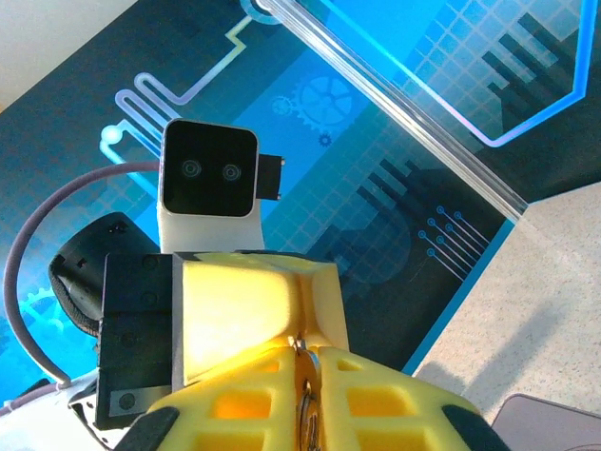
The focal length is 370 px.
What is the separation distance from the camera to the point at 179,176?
0.546ft

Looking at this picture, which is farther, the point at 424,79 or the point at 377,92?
the point at 377,92

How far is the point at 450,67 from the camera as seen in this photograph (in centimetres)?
70.4

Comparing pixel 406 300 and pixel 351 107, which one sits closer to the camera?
pixel 406 300

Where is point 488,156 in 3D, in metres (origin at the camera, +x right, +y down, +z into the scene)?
(0.412, -0.151, 0.810)

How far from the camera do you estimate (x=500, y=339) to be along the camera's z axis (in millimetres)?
555

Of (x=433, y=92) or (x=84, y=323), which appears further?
(x=433, y=92)

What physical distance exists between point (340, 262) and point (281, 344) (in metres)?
0.707

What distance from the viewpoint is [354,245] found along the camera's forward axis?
2.615ft

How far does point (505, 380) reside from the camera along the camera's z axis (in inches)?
19.15

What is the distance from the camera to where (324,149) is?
829mm

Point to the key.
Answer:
(303, 390)

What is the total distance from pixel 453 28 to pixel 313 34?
1.062 ft

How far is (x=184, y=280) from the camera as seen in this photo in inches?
4.16

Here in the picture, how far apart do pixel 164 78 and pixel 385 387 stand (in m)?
0.873

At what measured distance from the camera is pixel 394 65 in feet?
2.608

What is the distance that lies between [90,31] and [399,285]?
0.859 metres

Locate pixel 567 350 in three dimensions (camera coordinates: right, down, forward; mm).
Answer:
(319, 149, 437)
